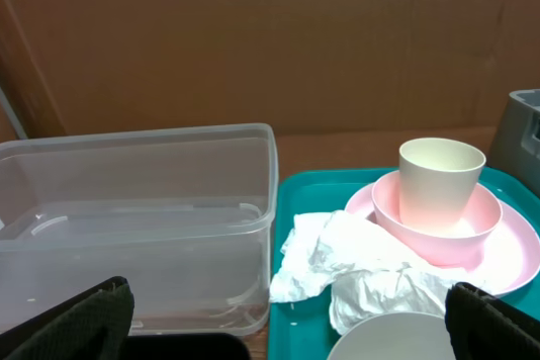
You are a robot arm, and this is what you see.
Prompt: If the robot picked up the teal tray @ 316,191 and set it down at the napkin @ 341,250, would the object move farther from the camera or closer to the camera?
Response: closer

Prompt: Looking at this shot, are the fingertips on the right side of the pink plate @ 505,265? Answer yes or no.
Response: no

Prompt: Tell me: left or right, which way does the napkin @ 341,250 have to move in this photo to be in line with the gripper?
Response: left

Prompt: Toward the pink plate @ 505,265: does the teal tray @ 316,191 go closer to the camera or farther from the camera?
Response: closer

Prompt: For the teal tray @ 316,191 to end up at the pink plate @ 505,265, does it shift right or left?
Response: right

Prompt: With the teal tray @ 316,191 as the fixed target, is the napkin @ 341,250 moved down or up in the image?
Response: up

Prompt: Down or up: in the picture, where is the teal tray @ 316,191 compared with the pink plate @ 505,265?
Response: up

